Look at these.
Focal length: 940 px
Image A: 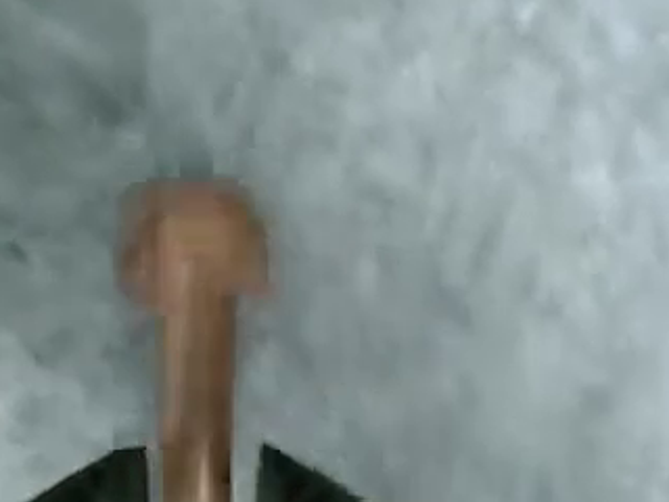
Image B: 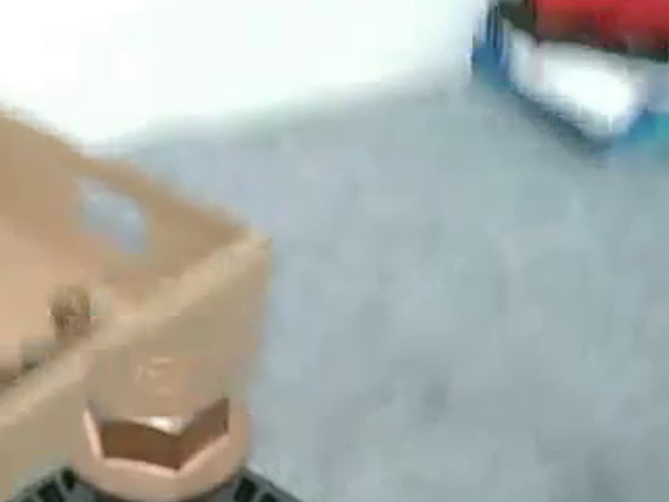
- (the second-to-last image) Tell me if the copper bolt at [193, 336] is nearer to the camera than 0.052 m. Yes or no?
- No.
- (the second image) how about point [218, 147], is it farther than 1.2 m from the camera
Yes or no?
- No.
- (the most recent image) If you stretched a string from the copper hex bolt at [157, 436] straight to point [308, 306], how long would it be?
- About 0.359 m.
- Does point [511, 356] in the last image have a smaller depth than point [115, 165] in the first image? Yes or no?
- No.
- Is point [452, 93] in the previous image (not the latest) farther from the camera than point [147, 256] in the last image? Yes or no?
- No.
